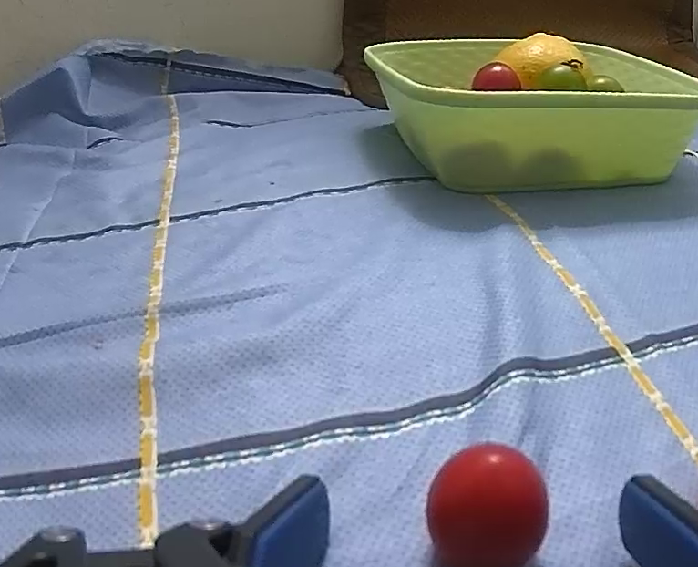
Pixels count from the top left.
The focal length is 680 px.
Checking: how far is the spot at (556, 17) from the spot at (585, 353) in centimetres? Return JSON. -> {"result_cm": 47.8}
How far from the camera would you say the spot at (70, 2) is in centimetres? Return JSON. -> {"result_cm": 49.1}
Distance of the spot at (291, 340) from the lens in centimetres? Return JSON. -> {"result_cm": 21.8}
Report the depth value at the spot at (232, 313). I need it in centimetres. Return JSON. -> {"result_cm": 23.7}
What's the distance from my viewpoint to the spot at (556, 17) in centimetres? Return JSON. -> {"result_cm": 58.5}
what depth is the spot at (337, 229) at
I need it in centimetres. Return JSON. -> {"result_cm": 29.2}
